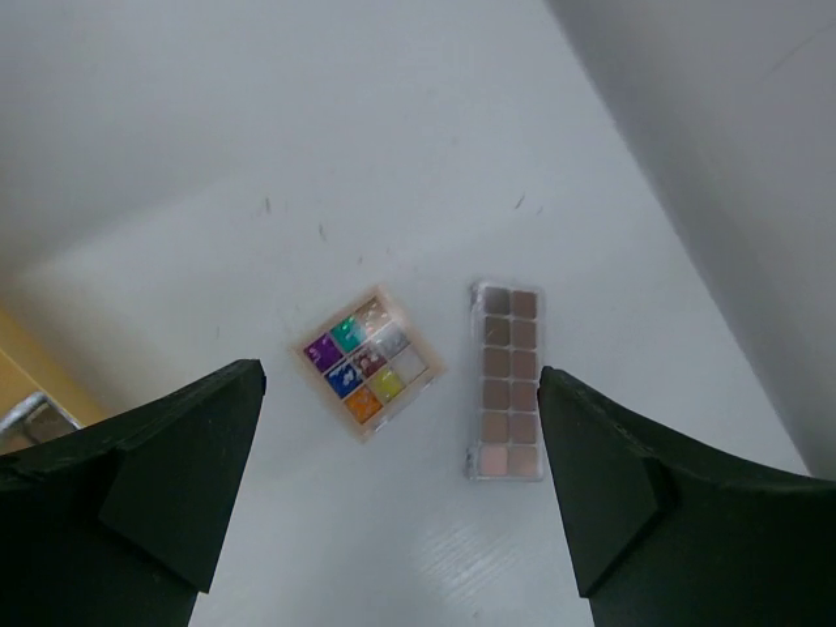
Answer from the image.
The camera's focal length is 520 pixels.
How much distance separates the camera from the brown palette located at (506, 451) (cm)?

33.1 centimeters

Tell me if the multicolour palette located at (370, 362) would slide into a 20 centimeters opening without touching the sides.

yes

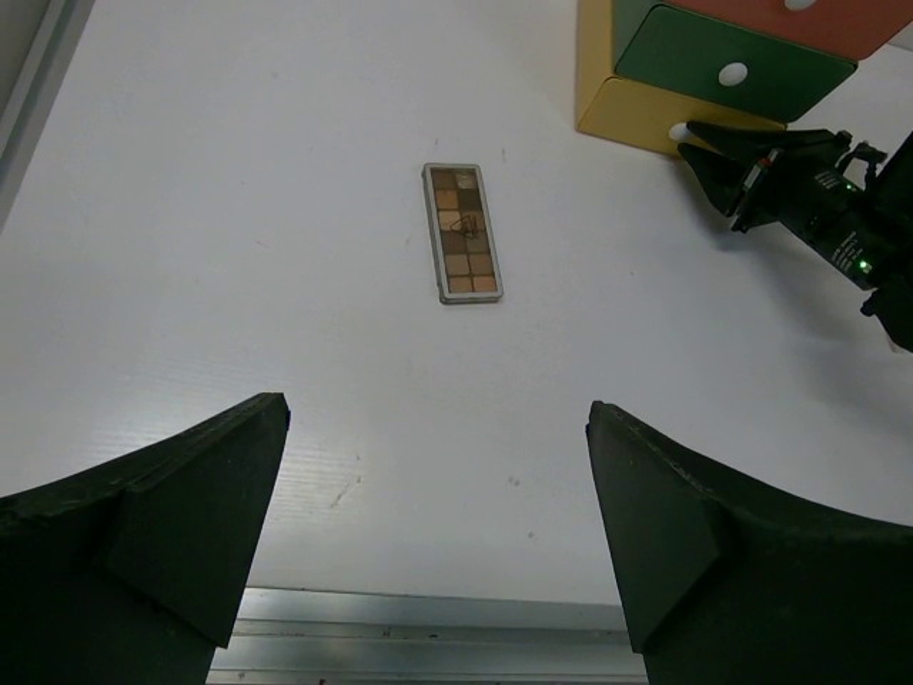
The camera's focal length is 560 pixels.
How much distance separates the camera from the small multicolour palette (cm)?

48.7 centimeters

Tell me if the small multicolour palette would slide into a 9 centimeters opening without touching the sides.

yes

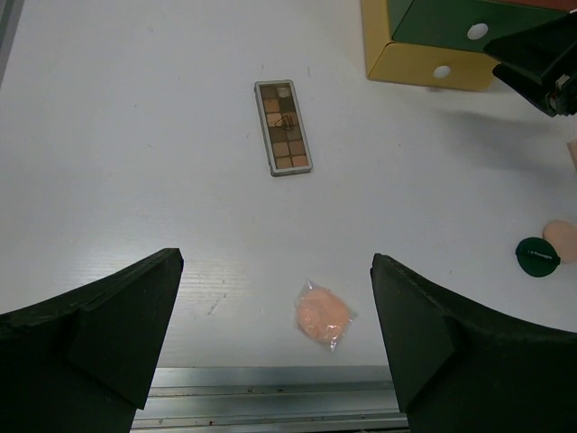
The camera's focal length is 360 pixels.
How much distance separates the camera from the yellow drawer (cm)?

46.0 centimeters

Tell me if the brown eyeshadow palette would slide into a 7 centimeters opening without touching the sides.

yes

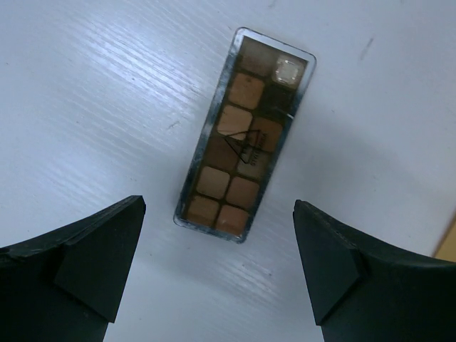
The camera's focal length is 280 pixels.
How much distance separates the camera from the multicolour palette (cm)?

17.7 centimeters

